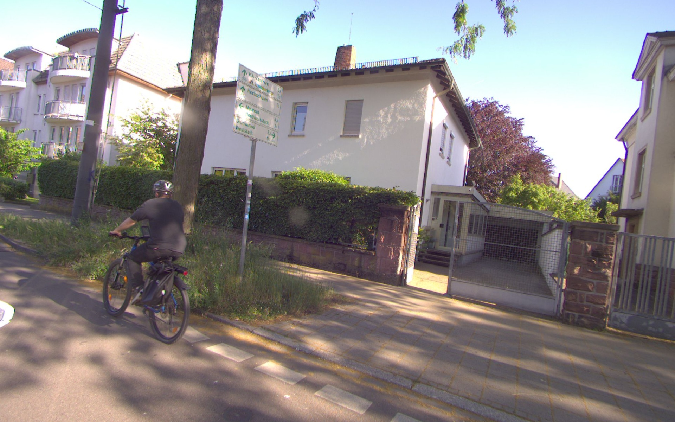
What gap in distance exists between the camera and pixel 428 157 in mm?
13496

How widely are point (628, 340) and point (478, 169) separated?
1609 inches

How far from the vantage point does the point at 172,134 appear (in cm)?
2204

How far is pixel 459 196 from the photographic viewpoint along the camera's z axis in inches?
560

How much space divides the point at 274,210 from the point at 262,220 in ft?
1.47

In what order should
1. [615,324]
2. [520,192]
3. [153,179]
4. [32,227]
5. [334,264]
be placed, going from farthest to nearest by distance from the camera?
[520,192], [153,179], [32,227], [334,264], [615,324]

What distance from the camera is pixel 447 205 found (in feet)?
53.4

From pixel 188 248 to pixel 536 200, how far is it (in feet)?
101

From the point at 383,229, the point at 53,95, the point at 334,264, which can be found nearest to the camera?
the point at 383,229

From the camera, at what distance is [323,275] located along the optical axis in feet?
26.8

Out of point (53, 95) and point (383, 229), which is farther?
point (53, 95)

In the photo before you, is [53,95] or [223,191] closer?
[223,191]

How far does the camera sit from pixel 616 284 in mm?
6139

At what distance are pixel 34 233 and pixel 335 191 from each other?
25.4 ft

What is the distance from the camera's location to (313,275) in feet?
26.1

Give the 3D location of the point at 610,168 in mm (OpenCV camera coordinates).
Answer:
(39375, -7206, 50272)

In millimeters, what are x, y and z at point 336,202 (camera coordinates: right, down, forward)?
(-73, -424, 8639)

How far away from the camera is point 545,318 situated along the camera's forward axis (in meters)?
6.57

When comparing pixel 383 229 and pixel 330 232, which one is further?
pixel 330 232

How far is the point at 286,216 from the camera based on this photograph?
30.8ft

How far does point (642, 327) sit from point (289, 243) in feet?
24.5

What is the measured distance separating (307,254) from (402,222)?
2681 millimetres

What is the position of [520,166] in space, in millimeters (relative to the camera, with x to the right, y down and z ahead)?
(21777, -6226, 41710)
